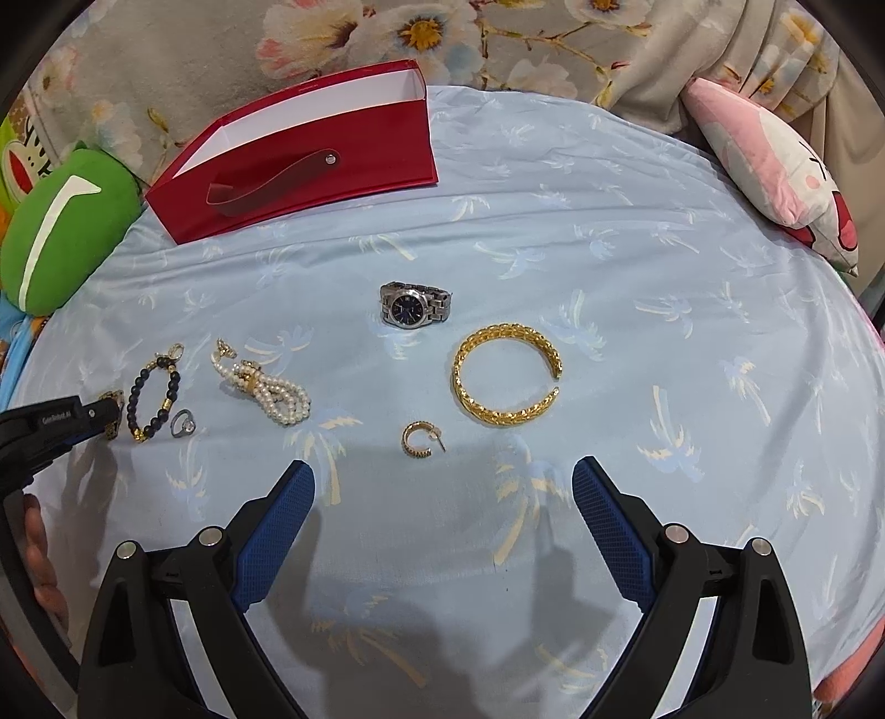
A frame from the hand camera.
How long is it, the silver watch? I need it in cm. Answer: 4.0 cm
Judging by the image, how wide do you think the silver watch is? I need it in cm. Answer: 2.6 cm
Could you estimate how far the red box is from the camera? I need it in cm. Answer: 24.4 cm
